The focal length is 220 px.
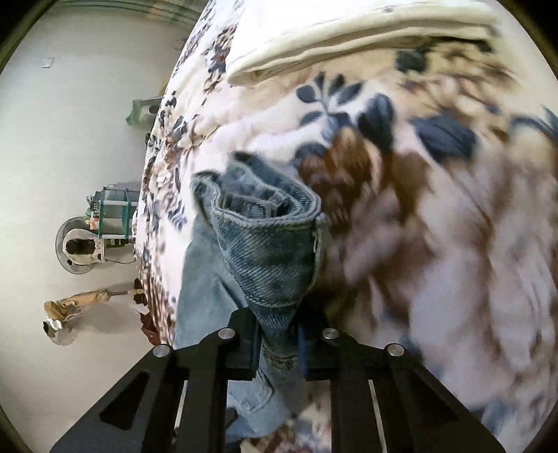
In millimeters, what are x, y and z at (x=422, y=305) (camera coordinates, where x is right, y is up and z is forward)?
(80, -38, 92)

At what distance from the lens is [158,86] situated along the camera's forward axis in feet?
4.42

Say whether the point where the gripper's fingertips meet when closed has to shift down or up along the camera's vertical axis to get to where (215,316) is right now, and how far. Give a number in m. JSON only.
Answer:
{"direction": "down", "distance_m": 0.028}

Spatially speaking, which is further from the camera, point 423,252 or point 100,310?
point 100,310

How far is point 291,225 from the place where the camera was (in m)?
0.07

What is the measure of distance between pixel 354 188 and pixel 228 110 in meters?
0.19

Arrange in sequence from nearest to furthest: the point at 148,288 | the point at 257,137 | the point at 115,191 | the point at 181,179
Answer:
the point at 257,137
the point at 181,179
the point at 148,288
the point at 115,191

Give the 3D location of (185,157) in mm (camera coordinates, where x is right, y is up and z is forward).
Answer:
(-145, 127, 308)

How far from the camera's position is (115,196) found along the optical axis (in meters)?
1.31

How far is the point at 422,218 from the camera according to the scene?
0.09m

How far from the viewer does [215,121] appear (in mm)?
246

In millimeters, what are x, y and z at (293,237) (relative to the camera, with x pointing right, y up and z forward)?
(6, 0, 74)

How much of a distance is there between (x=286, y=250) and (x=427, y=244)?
0.08m

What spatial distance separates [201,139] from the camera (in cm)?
27.3

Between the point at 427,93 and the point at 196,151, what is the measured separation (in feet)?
0.94

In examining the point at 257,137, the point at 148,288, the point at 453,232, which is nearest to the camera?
the point at 453,232

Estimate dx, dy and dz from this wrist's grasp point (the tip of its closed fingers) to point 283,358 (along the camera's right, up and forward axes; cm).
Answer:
(0.3, -2.7, -3.1)

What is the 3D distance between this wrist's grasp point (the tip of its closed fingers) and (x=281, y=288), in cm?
5.4

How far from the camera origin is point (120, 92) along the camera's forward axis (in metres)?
1.14

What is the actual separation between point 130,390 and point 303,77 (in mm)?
231

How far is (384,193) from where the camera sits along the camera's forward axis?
0.11 metres

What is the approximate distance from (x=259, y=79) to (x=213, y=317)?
0.24m

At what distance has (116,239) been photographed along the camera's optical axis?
4.630 feet

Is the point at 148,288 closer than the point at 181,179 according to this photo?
No

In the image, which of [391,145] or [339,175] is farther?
[339,175]

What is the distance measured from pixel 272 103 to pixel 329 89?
0.205 feet

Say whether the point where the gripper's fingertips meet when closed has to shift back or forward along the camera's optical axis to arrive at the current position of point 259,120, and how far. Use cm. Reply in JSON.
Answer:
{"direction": "forward", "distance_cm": 5.9}
